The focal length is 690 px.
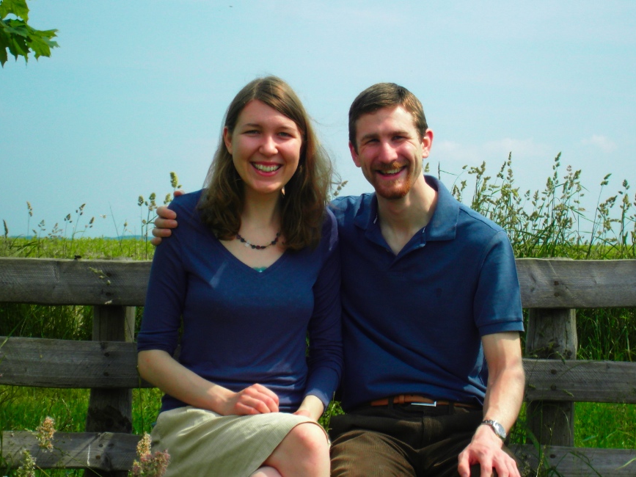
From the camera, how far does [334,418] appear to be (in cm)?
307

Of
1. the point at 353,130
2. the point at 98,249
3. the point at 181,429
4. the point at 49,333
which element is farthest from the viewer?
the point at 98,249

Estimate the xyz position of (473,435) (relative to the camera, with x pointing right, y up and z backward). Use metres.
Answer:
(0.62, -0.78, -2.73)

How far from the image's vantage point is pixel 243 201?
10.2ft

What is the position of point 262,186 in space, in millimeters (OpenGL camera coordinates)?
(-234, 220, -2948)

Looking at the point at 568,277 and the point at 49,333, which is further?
the point at 49,333

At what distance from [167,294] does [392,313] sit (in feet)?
3.22

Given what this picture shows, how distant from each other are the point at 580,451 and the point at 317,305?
1.56 meters

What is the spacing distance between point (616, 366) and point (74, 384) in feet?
9.02

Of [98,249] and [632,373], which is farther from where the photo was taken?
[98,249]

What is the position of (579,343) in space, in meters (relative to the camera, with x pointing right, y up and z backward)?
(1.97, -0.79, -5.16)

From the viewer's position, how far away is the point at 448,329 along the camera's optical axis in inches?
120

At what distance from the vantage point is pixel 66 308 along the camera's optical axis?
216 inches

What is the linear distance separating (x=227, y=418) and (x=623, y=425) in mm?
2777

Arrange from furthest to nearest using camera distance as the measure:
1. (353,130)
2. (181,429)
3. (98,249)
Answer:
(98,249) > (353,130) > (181,429)

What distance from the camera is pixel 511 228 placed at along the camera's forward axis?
5.07 m

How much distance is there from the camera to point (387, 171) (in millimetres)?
3094

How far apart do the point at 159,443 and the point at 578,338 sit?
3.58 meters

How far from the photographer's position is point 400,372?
3009 millimetres

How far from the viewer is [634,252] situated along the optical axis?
219 inches

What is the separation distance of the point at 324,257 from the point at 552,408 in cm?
148

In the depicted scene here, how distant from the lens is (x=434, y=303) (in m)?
3.03

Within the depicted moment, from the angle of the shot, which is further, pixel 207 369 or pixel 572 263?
pixel 572 263
